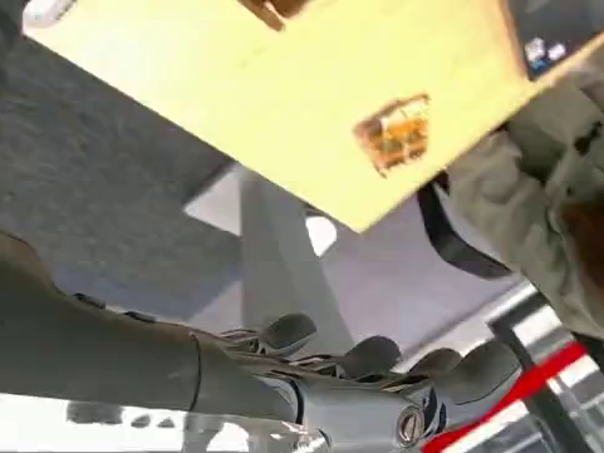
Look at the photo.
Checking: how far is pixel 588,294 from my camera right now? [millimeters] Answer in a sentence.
In camera coordinates, pixel 588,294 has a depth of 763 mm.
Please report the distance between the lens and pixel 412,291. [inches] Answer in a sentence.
The estimated depth of pixel 412,291 from the camera is 111.2 in.
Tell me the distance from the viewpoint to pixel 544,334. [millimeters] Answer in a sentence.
From where the picture was taken, pixel 544,334 is about 3904 mm away.
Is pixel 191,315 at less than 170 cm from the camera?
No
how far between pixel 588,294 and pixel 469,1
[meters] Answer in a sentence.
Measured point to point, pixel 588,294 and pixel 469,1 are 0.509 m apart.
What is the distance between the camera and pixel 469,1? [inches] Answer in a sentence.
From where the picture was taken, pixel 469,1 is about 18.2 in away.
